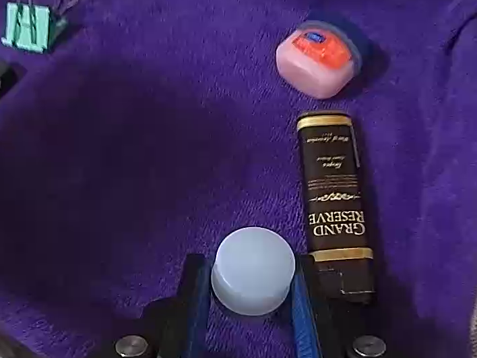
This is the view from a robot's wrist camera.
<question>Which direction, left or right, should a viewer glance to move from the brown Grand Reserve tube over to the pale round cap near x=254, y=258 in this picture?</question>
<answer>left</answer>
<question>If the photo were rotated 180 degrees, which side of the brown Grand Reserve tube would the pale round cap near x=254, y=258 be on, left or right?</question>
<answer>right</answer>
